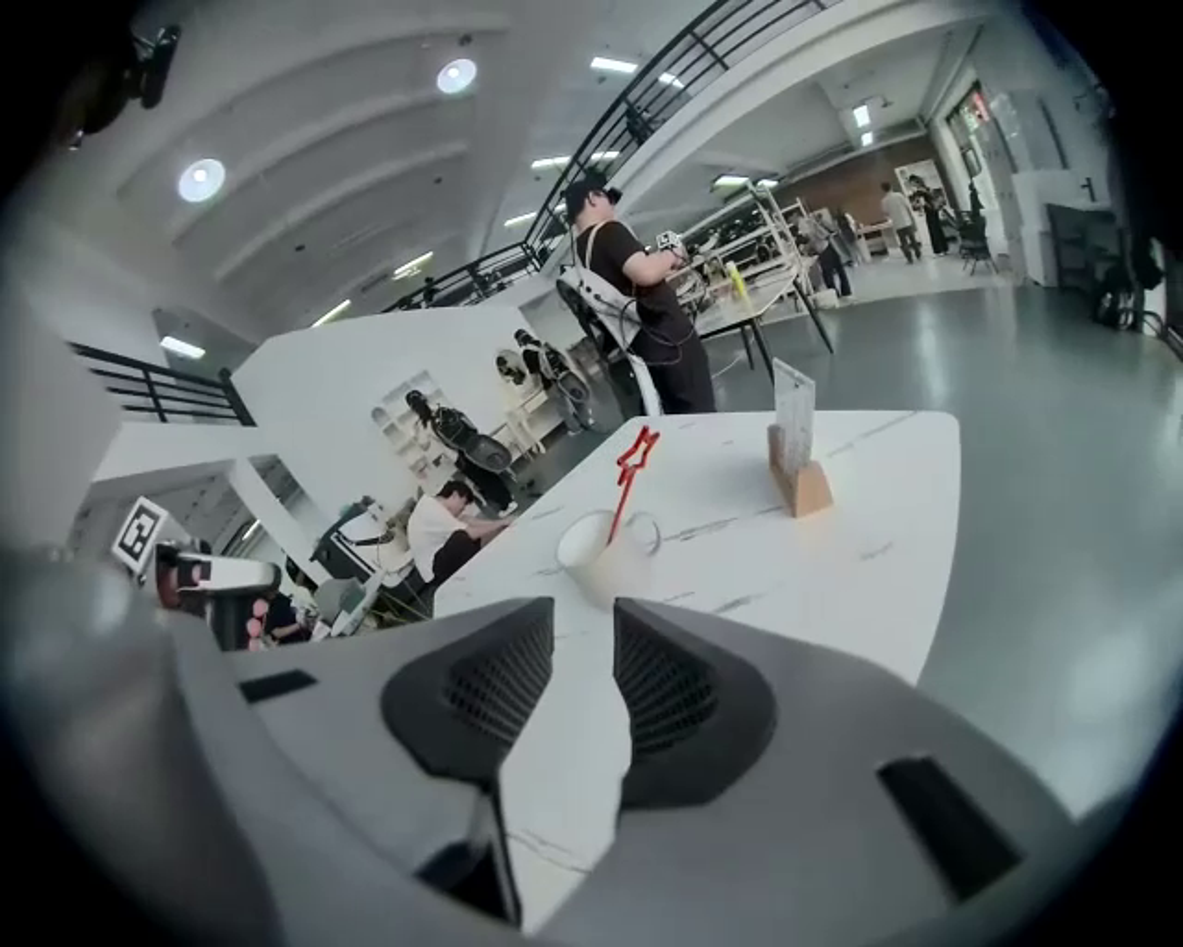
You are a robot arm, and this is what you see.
Side to side, the width of the cup @ (614,570) is about 10.6 centimetres.
The cup @ (614,570) is at a depth of 27.6 centimetres.
